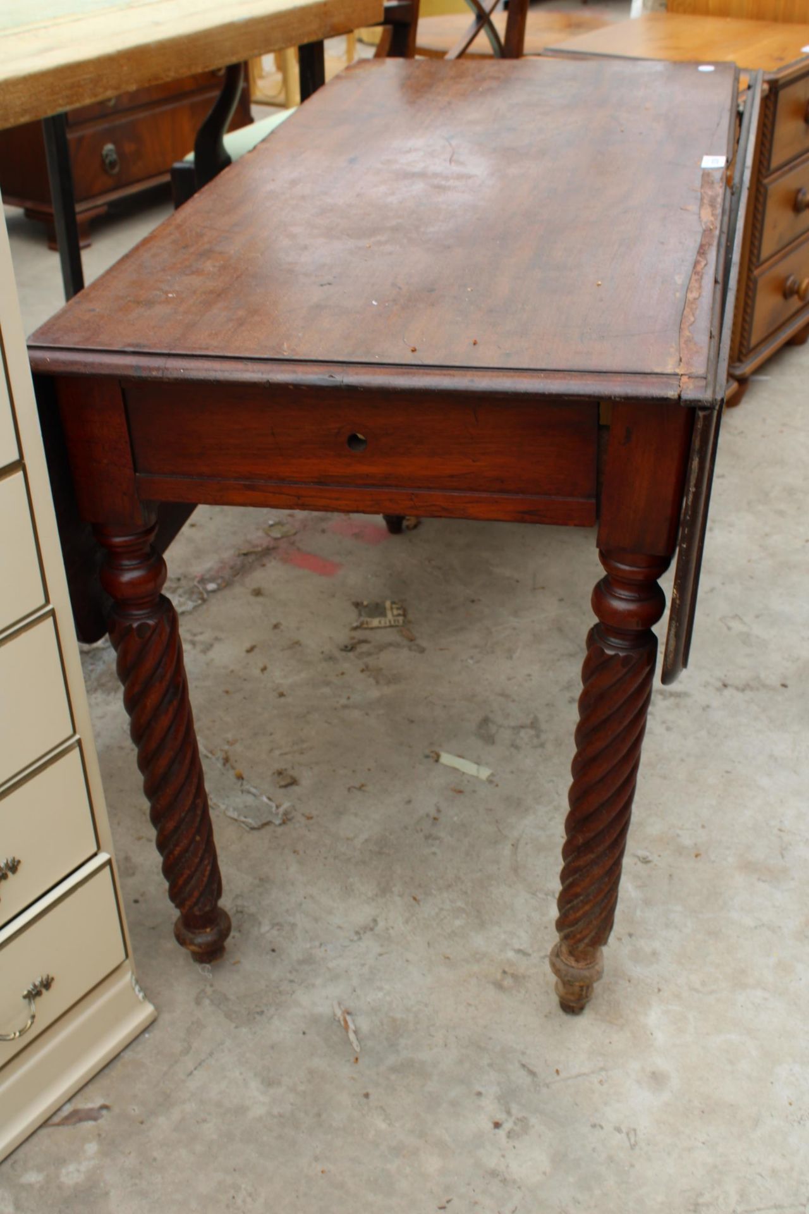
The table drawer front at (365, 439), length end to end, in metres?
0.464 m.

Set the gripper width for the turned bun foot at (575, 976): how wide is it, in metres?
0.051 m.

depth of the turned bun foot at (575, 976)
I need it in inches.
80.6 in.

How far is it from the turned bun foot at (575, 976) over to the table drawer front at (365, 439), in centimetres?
70.1 cm.

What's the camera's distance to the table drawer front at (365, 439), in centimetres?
176.7 cm.

